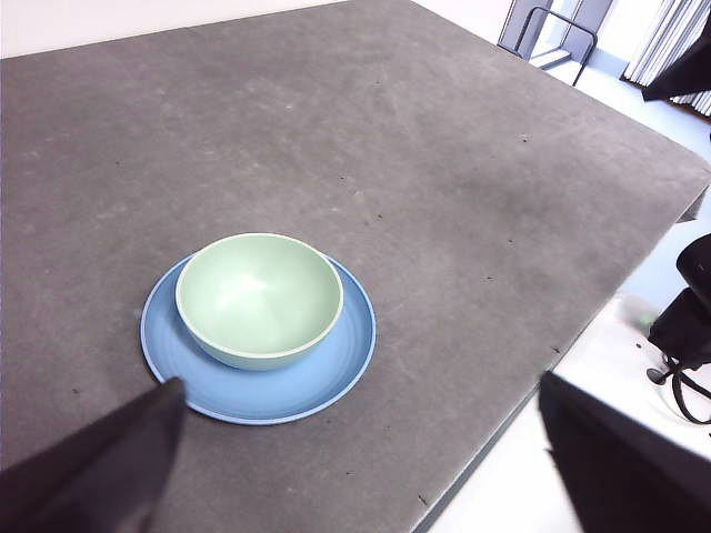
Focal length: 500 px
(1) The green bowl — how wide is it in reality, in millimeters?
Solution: 139 mm
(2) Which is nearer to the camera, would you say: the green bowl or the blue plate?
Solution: the blue plate
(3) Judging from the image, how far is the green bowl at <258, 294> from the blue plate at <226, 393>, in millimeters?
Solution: 104 mm
